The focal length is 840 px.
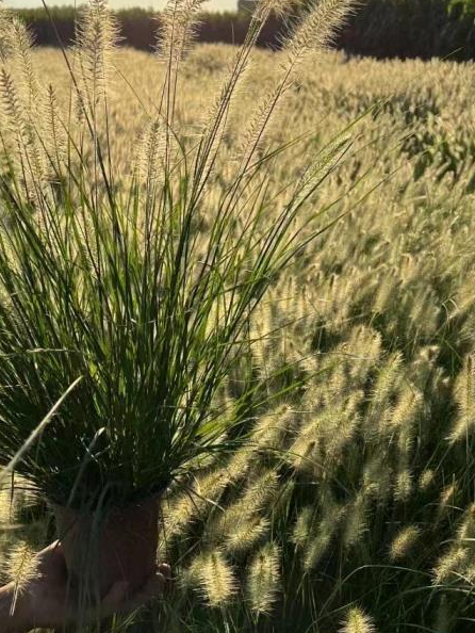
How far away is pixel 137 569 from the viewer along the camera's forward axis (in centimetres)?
154

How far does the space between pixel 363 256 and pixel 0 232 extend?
5.59 ft

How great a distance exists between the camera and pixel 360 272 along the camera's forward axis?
8.72ft

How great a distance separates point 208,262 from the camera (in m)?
1.53

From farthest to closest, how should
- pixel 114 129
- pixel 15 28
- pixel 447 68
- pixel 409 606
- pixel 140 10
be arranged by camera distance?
pixel 140 10 → pixel 447 68 → pixel 114 129 → pixel 409 606 → pixel 15 28

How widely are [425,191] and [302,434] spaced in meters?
2.72

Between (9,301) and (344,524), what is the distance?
780 mm

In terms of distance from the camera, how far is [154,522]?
60.5 inches

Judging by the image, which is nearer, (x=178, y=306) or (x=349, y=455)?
(x=178, y=306)

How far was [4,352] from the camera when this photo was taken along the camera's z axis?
1396 millimetres

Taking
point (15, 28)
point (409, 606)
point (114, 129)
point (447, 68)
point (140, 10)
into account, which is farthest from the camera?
point (140, 10)

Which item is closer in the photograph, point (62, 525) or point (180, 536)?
point (62, 525)

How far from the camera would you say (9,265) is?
142 centimetres

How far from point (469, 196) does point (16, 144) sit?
9.00 feet

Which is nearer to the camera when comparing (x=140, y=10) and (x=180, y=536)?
(x=180, y=536)

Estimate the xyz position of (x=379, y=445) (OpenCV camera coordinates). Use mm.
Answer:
(300, 274, 1822)

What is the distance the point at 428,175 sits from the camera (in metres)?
4.20

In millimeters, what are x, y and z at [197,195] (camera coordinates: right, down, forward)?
(-71, -215, 1487)

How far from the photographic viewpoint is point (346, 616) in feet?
5.46

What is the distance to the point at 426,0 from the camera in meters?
19.0

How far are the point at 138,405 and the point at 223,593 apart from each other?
12.9 inches

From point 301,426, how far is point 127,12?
27.9 meters

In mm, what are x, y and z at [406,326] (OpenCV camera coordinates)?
(482, 28, 2454)
